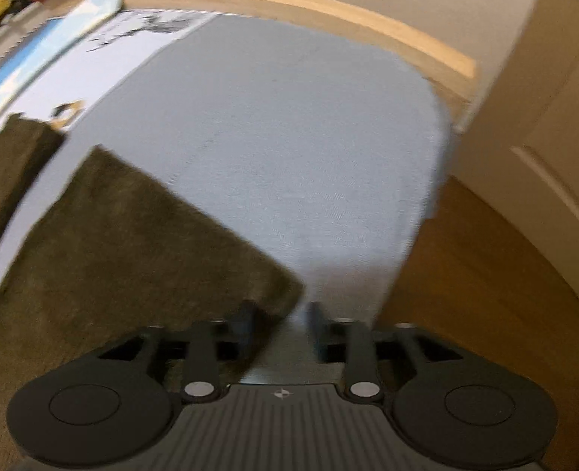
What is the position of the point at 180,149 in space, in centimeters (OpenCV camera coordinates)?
(-9.4, -7.5, 22.5)

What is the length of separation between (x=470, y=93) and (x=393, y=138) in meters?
0.154

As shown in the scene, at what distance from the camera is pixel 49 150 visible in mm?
233

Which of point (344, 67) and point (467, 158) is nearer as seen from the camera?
point (344, 67)

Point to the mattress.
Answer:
[285, 139]

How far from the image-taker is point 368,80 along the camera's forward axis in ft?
0.862

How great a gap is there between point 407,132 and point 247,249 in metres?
0.179

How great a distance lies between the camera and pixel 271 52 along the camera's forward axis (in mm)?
285

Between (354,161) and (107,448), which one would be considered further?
(354,161)

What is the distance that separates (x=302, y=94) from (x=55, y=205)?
264 mm

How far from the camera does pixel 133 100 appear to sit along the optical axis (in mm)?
261

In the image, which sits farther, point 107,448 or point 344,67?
point 344,67

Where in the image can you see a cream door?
(529, 120)

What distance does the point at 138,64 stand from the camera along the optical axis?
0.298 m

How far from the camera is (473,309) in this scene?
27.38 inches

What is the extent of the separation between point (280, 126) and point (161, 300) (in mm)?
171

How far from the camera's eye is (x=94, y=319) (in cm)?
16.1

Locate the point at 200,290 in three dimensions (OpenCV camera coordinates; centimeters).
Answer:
(-5.8, 3.6, 17.6)

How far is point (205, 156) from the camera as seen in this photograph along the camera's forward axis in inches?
8.70

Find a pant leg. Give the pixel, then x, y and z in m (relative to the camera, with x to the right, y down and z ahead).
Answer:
[135,260], at (-0.111, 0.018, 0.181)
